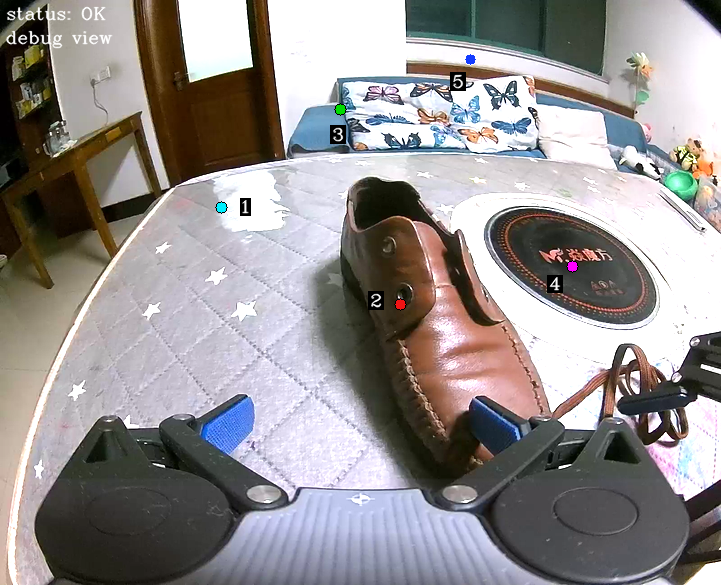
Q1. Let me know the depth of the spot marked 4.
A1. 320 millimeters.

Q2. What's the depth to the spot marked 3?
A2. 1568 millimeters.

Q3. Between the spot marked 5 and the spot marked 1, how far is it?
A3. 2497 millimeters.

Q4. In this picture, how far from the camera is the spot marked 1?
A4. 440 millimeters.

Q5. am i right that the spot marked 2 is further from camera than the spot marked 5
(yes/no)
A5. No.

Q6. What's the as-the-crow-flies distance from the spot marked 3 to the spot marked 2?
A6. 1785 millimeters.

